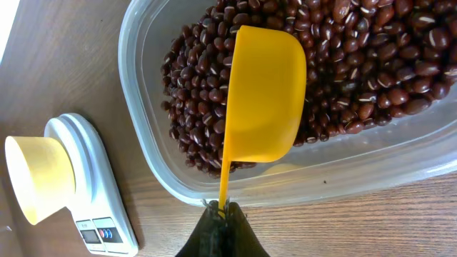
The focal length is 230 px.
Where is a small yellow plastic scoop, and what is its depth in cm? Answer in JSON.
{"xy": [267, 86], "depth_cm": 9.5}
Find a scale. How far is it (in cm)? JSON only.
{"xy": [94, 205], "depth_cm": 32.5}
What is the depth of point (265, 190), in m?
0.10
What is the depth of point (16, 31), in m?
0.48
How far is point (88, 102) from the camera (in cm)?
33.8
